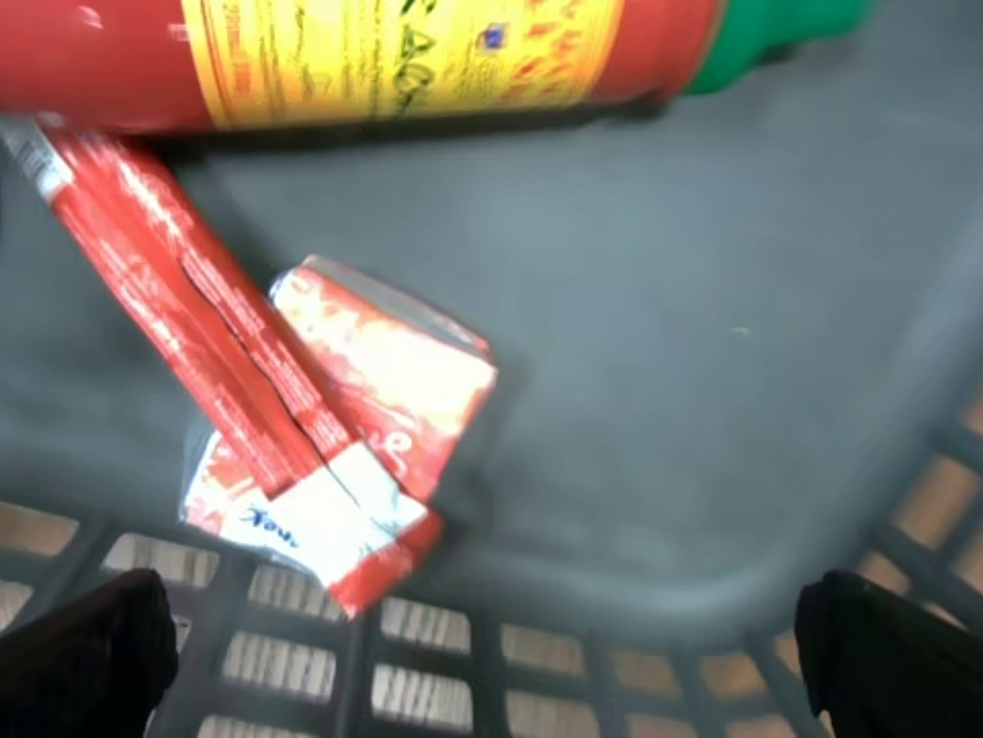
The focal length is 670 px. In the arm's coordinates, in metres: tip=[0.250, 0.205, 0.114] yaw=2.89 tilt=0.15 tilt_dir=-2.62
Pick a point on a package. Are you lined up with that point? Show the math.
Package: at (404, 361)
Going straight down, the gripper lands at: (459, 412)
Error right in the image ≈ -0.012 m
Error up in the image ≈ 0.012 m
Image right, in the arm's axes = (cos(yaw), sin(yaw)) = (cos(2.89), sin(2.89)) = (-0.969, 0.249)
Image up, in the arm's axes = (-sin(yaw), cos(yaw)) = (-0.249, -0.969)
Move = error right × image right + error up × image up = -0.012 × (-0.969, 0.249) + 0.012 × (-0.249, -0.969) = (0.009, -0.015) m
New position = tip + move = (0.250, 0.205) + (0.009, -0.015) = (0.259, 0.190) m
Distance to move = √(0.009² + (-0.015)²) = 0.017 m
Lined up (within 0.02 m)? 0.017 < 0.02, so yes
